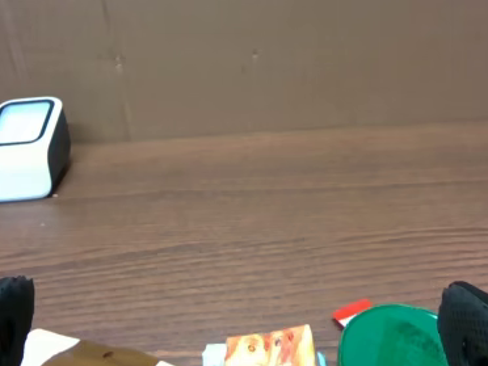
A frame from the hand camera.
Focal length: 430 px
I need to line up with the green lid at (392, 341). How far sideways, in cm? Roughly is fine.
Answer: Something like 7 centimeters right.
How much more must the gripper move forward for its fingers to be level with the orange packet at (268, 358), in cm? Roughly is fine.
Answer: It's 9 centimeters.
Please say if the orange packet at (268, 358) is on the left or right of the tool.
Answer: The answer is right.
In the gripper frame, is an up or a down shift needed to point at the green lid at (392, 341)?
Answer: The gripper should go down.
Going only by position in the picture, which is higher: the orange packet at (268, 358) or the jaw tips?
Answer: In the picture, the jaw tips appear higher than the orange packet at (268, 358).
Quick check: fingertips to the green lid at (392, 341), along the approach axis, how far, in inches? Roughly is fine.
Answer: Close to 3 inches.
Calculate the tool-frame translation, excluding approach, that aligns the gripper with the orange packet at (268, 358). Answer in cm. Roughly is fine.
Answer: You'd move 2 centimeters right and 13 centimeters down.
